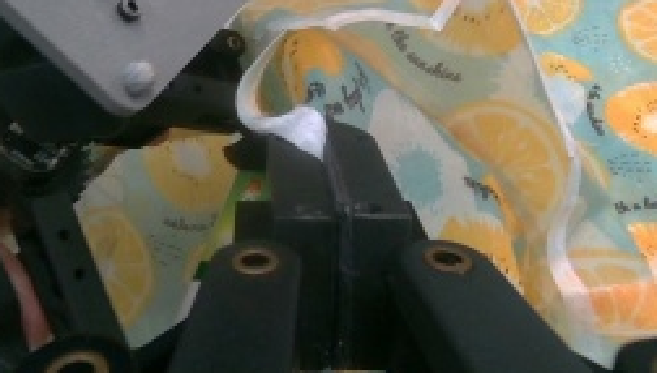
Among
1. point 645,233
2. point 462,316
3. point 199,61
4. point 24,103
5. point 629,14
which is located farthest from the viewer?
point 629,14

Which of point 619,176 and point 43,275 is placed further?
point 619,176

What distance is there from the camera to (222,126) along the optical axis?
7.32 inches

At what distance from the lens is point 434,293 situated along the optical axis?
0.068 m

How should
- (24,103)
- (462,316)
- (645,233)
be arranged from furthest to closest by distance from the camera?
(645,233) > (24,103) > (462,316)

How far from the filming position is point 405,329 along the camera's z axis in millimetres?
76

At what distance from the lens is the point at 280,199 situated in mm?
84

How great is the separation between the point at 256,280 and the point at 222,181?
204 mm

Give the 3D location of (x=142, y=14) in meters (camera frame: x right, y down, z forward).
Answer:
(-0.034, -0.031, 0.099)

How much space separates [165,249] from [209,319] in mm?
205

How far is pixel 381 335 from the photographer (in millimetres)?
83

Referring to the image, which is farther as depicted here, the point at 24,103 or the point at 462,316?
the point at 24,103

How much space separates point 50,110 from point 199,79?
5.7 centimetres

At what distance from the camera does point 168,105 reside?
0.168m

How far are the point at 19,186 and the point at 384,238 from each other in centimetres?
9.6

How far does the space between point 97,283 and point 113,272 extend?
12.4 cm

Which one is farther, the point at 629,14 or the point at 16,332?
the point at 629,14

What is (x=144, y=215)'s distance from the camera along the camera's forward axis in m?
0.264

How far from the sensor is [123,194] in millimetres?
270

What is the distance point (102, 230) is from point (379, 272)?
21.4 cm

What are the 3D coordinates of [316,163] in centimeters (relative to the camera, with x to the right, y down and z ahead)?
(-0.2, -0.4, 9.8)

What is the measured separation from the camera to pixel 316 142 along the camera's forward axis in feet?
0.343

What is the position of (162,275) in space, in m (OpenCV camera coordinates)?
(-0.074, 0.040, 0.251)
